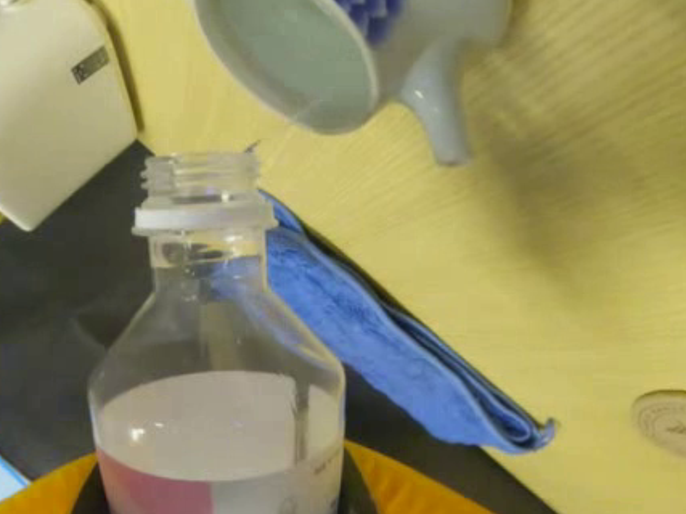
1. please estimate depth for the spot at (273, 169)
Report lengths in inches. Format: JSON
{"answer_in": 15.0}
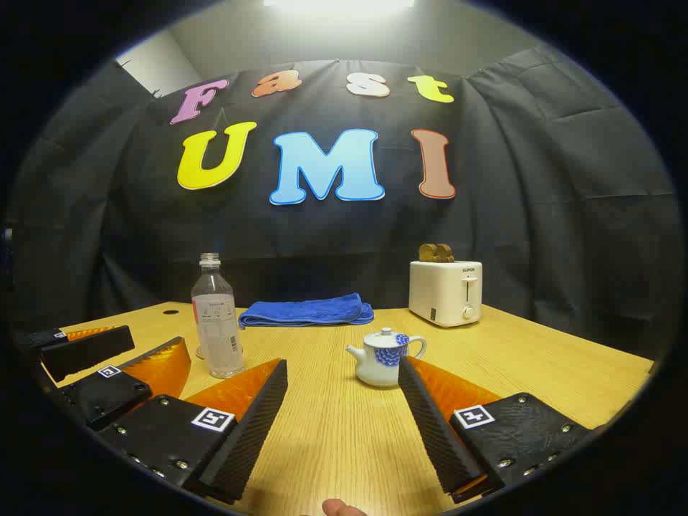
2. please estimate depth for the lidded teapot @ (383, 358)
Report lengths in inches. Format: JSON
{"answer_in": 9.9}
